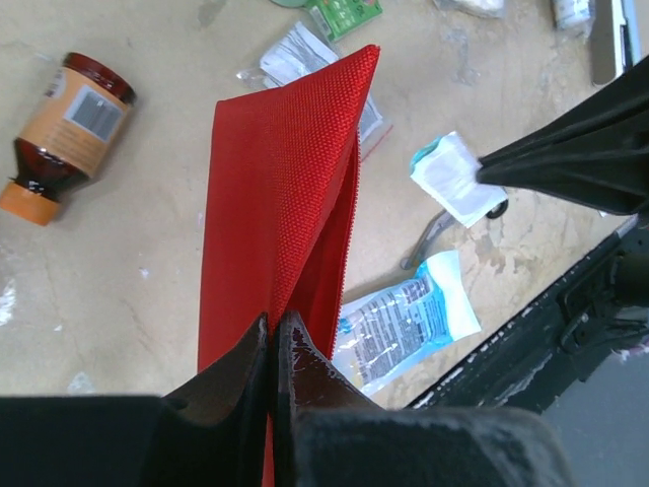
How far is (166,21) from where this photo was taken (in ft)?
0.977

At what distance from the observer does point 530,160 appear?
0.227 metres

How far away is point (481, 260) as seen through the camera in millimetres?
443

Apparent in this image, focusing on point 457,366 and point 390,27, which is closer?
point 390,27

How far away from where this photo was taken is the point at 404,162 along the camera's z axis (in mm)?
394

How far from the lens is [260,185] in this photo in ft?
0.494

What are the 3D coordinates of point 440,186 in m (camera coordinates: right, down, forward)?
(0.063, -0.031, 0.240)

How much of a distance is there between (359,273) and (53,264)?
0.758ft

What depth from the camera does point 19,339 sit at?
0.264 m

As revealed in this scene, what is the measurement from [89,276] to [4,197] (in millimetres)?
72

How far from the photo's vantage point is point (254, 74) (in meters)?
0.327

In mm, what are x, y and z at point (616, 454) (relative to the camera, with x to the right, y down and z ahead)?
(358, 258, 545)

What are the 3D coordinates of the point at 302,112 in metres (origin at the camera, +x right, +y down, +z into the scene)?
(-0.007, -0.042, 0.140)

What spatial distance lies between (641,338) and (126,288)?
1.947 ft

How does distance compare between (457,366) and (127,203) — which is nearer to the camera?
(127,203)

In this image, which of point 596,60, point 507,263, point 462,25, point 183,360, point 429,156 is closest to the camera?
point 429,156

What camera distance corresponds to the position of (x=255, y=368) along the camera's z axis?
0.094 metres

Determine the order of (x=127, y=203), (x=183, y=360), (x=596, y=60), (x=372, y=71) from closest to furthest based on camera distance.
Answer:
(x=372, y=71), (x=127, y=203), (x=183, y=360), (x=596, y=60)

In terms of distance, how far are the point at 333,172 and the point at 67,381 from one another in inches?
9.87

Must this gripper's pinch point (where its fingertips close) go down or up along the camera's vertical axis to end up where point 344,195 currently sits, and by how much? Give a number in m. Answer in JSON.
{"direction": "up", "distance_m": 0.045}

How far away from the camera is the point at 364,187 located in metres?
0.376

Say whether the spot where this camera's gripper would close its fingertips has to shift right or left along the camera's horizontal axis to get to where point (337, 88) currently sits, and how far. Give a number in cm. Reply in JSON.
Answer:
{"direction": "right", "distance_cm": 1.9}

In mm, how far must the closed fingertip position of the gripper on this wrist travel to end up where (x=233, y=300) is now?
27

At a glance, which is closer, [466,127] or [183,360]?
[183,360]

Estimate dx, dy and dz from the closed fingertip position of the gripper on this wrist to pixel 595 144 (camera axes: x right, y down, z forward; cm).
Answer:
(13.8, -7.1, 5.5)

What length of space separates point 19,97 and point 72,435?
0.303 metres

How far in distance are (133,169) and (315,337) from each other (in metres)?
0.195
